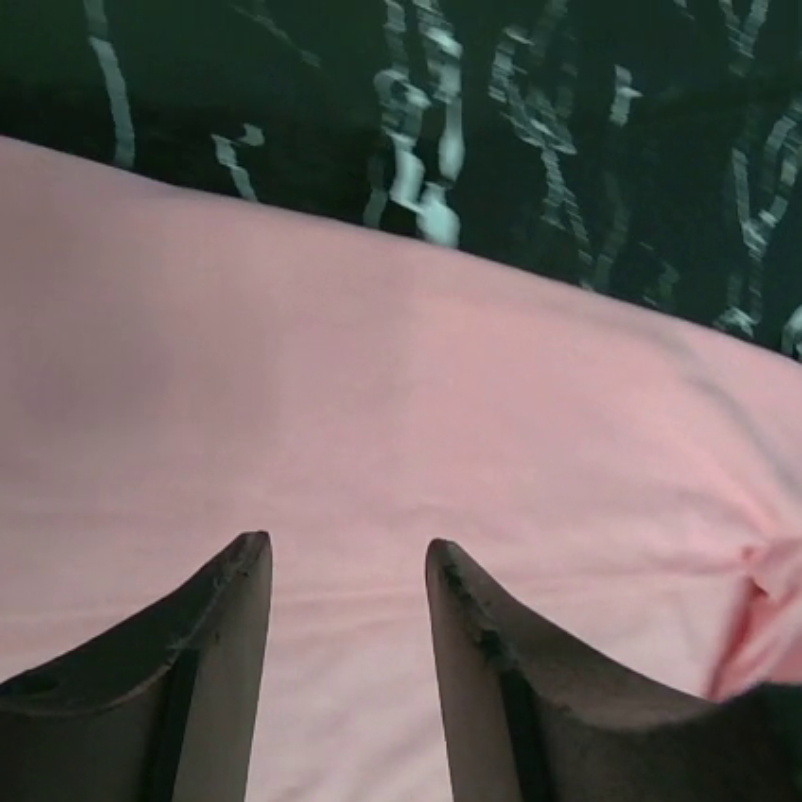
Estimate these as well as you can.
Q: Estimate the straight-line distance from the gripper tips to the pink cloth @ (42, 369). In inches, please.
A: approximately 3.3 in
